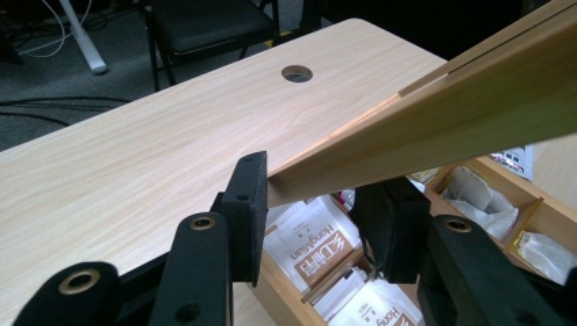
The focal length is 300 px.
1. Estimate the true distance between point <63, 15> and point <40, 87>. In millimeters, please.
The distance of point <63, 15> from point <40, 87> is about 583 mm.
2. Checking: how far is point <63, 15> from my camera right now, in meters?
The estimated depth of point <63, 15> from the camera is 1.645 m.
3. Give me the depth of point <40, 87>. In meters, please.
Relative to the camera, point <40, 87> sits at a depth of 1.343 m.
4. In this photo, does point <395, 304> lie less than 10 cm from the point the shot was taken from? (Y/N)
N.
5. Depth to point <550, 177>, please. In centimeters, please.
Point <550, 177> is at a depth of 35.9 cm.
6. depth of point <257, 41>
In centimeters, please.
The camera is separated from point <257, 41> by 104.1 cm.
